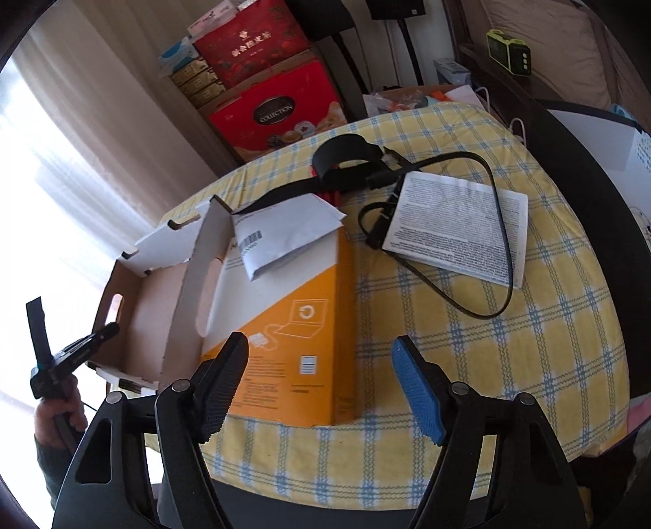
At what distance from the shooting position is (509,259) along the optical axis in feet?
0.43

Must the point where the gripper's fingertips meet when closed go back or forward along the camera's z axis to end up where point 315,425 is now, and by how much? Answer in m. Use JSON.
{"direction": "back", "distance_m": 0.022}

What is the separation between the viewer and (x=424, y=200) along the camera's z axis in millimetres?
175

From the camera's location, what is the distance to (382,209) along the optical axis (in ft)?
0.68

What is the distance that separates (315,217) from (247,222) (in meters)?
0.06

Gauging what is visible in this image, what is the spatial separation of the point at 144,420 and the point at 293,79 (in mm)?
662

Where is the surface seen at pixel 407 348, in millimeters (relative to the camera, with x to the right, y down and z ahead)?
(37, 33, 98)

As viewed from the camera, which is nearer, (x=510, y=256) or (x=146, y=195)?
(x=510, y=256)

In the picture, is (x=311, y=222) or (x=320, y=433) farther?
(x=311, y=222)

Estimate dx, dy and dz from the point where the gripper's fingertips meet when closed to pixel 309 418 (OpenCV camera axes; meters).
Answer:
(-0.006, 0.037, -0.020)

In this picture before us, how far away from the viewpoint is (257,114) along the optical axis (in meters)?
0.55

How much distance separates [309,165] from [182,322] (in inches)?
9.16

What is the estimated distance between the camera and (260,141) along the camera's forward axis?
2.064 ft

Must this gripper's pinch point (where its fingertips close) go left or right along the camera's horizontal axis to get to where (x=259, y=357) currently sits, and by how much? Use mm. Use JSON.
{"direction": "left", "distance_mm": 36}

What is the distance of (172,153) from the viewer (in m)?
0.49

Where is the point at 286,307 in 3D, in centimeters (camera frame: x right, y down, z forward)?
(-2.0, 2.2, 15.0)

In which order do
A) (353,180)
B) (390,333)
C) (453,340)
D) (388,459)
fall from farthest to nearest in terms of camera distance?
(353,180), (390,333), (453,340), (388,459)

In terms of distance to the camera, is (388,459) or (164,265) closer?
(388,459)

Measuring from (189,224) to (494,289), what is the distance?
0.28m

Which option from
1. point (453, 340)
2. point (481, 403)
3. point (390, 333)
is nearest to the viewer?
point (481, 403)

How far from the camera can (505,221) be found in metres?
0.14

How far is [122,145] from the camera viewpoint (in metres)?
0.35

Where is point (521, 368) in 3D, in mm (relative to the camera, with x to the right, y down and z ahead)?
(123, 60, 106)

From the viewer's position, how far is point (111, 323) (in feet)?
0.87

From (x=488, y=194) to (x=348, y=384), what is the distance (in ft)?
0.55

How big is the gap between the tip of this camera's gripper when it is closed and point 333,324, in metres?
0.01

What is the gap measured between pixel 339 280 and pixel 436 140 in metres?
0.21
